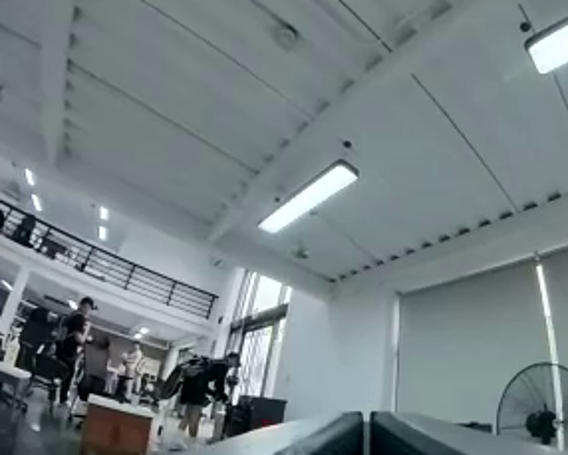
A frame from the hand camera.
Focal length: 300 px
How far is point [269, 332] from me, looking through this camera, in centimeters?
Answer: 559.5 centimeters
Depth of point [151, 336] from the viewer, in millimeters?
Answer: 5945 millimeters
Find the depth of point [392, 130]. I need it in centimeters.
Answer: 199.5 centimeters
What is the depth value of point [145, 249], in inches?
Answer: 227.8 inches
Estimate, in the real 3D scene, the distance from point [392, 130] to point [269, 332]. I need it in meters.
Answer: 4.636 meters
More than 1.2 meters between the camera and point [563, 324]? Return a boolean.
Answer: True
